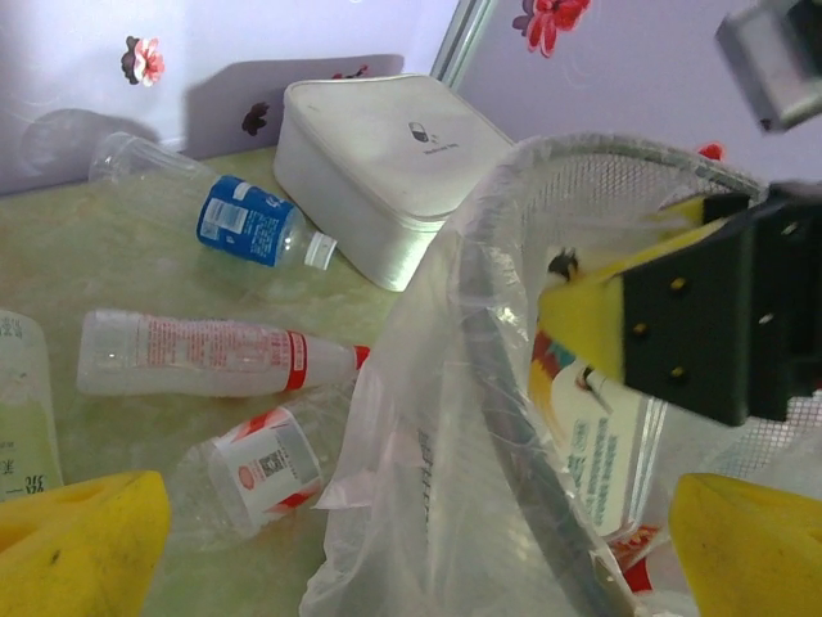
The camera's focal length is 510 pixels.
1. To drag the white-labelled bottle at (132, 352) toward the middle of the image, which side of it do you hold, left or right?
Right.
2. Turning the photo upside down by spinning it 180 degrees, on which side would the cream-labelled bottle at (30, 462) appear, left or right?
Right.
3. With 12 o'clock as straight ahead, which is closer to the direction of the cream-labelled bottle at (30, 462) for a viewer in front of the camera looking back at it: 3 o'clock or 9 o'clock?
3 o'clock.
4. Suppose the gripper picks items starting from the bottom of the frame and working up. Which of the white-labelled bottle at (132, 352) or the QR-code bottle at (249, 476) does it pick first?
The QR-code bottle.
